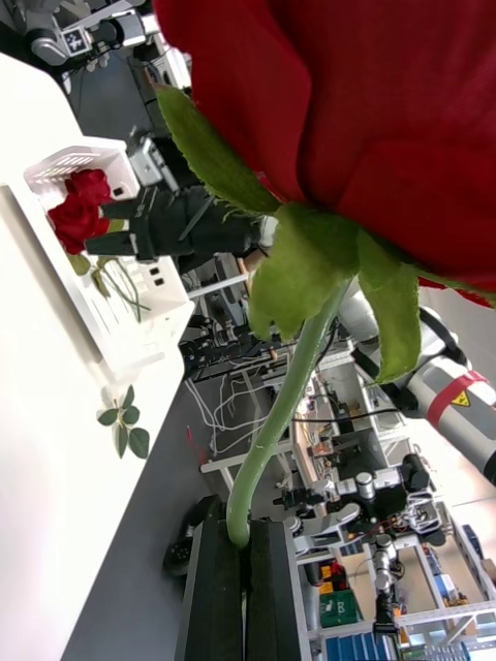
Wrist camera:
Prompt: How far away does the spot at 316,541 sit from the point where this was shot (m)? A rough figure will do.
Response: 2.2 meters from the camera.

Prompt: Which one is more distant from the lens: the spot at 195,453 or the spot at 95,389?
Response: Farther: the spot at 195,453

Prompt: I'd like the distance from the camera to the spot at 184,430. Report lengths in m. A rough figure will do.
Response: Somewhere near 2.8 meters.

